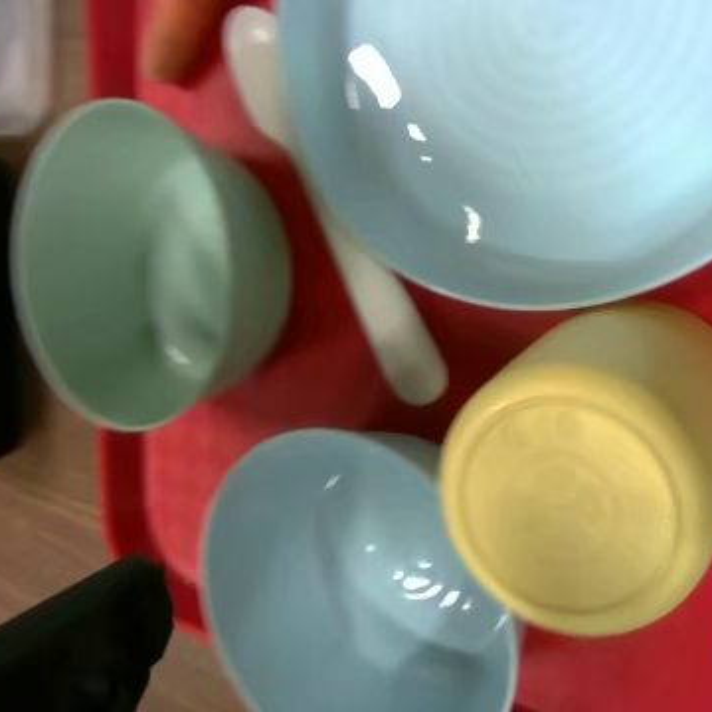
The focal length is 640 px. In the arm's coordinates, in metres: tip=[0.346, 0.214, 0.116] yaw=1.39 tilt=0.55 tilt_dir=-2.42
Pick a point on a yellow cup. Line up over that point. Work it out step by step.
Yellow cup: pixel (604, 445)
Spot straight below the gripper: (523, 512)
Gap right in the picture ≈ 0.016 m
Gap up in the picture ≈ 0.015 m
Picture right, in the arm's axes = (cos(yaw), sin(yaw)) = (cos(1.39), sin(1.39)) = (0.180, 0.984)
Picture up, in the arm's axes = (-sin(yaw), cos(yaw)) = (-0.984, 0.180)
Move = gap right × picture right + gap up × picture up = 0.016 × (0.180, 0.984) + 0.015 × (-0.984, 0.180) = (-0.012, 0.018) m
New position = tip + move = (0.346, 0.214) + (-0.012, 0.018) = (0.334, 0.232) m
Length of the move = √((-0.012)² + 0.018²) = 0.022 m
Lined up before moving (within 0.02 m)? 0.022 ≥ 0.02, so no
